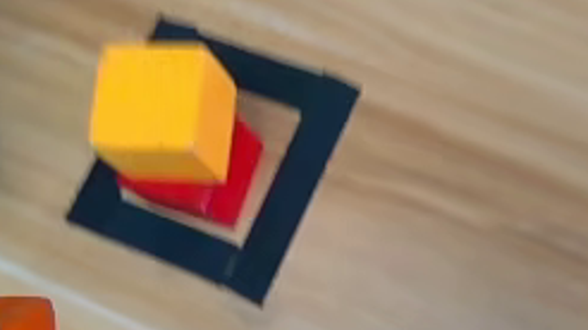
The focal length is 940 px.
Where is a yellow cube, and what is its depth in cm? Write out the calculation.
Position in the image: (163, 99)
Edges: (94, 106), (232, 115)
Apparent span = sqrt((232 - 94)^2 + (115 - 106)^2) = 138 px
True span ≈ 5.1 cm
Depth = focal length * true span / apparent span = 940 * 5.1 / 138 = 34.7 cm
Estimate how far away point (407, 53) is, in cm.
39.7
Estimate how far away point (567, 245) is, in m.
0.368
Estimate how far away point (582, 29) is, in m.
0.380
